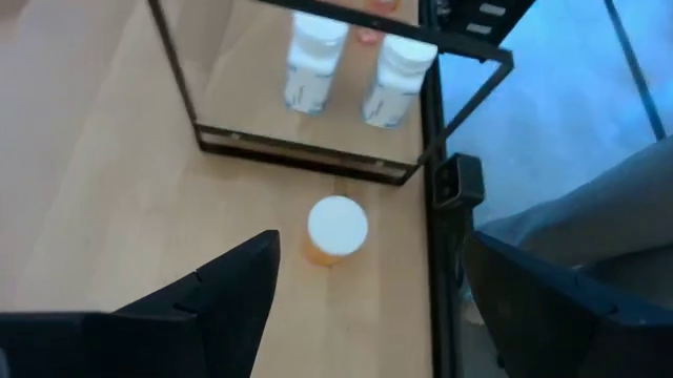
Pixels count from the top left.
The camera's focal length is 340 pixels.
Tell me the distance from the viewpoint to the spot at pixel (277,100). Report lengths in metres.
0.309 metres
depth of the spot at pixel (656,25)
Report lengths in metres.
2.152 metres
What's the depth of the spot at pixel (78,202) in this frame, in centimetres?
28.3 centimetres
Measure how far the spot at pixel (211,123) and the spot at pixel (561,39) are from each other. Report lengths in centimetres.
224.9 centimetres
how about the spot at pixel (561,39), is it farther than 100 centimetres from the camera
Yep
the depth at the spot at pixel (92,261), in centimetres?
26.8 centimetres
